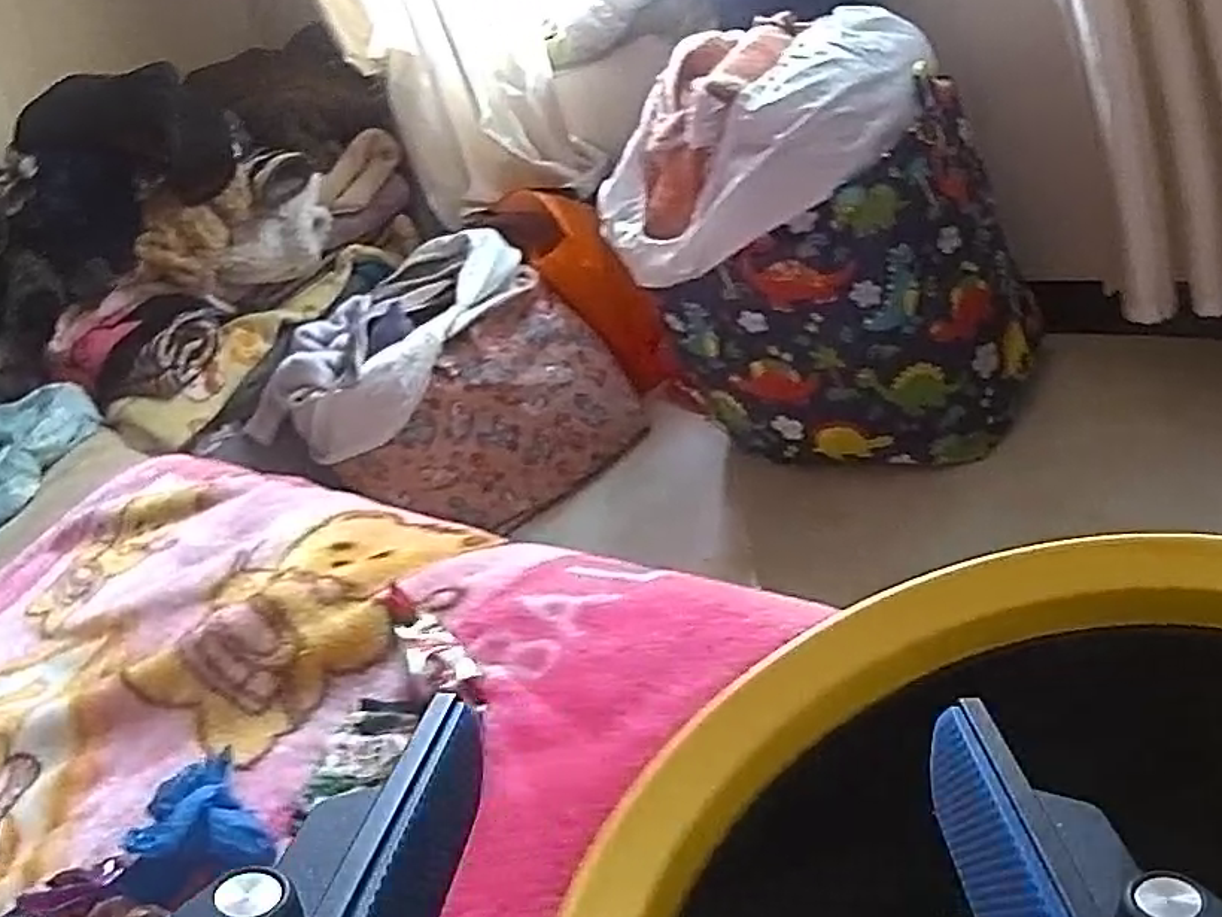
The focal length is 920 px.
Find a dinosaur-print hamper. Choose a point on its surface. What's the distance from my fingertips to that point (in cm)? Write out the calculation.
Where the fingertips would meet: pixel (718, 740), depth ~ 12.9 cm
Dinosaur-print hamper: pixel (875, 327), depth ~ 113.8 cm
Ahead = object depth - fingertip depth = 113.8 - 12.9 = 100.9 cm
Right of the fingertips ~ 20.8 cm
Down from the fingertips ~ -24.0 cm
Distance = sqrt(ahead**2 + right**2 + down**2) = sqrt(100.9**2 + 20.8**2 + (-24.0)**2) = 105.8 cm
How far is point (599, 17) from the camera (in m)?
1.60
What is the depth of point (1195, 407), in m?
1.16
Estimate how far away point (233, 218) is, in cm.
158.0
